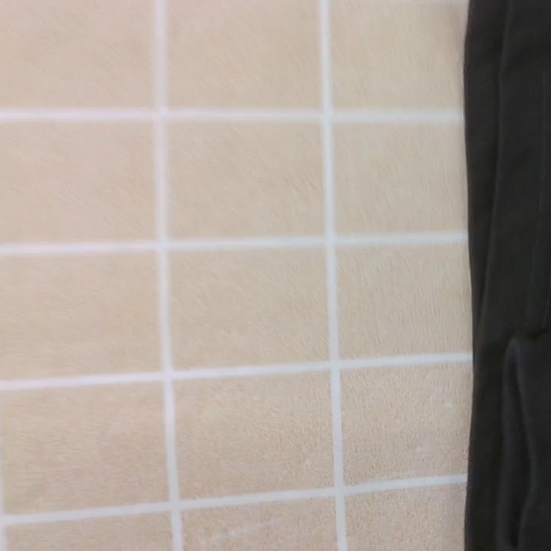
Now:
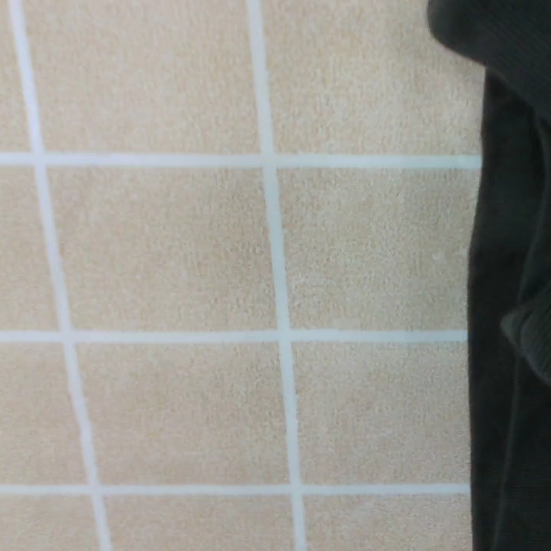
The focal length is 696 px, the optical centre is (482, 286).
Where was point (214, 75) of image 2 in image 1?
out of view
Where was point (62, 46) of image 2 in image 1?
out of view
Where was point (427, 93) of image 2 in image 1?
out of view
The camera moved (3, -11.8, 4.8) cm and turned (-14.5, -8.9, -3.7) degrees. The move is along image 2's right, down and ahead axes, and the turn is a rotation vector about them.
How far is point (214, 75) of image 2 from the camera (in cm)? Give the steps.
Same point in image 1: out of view, so can't triangulate
Depth ≈ 13.9 cm
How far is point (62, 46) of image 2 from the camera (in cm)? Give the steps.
Same point in image 1: out of view, so can't triangulate
Depth ≈ 13.7 cm
